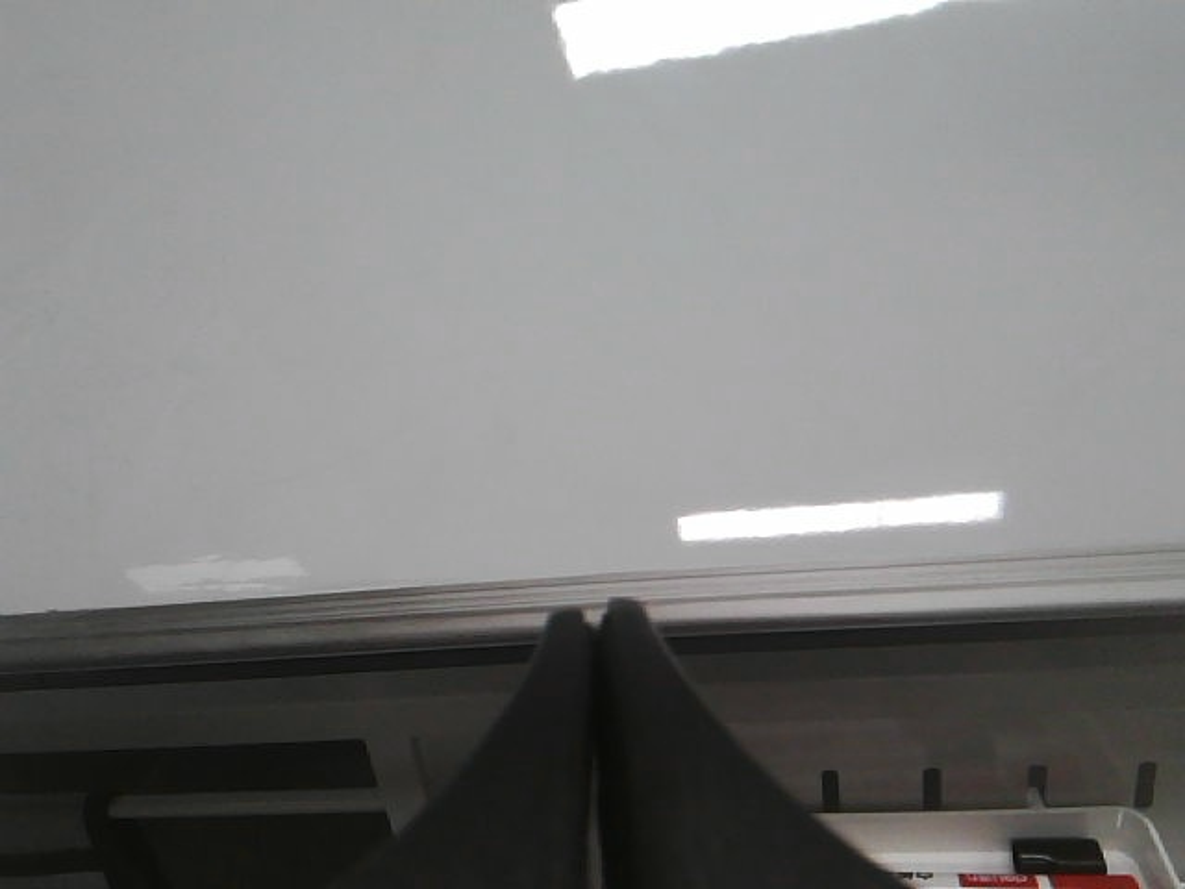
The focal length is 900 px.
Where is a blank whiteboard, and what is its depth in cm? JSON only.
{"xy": [593, 299], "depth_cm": 32.4}
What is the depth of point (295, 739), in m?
0.381
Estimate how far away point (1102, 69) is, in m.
0.303
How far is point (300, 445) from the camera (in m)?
0.337
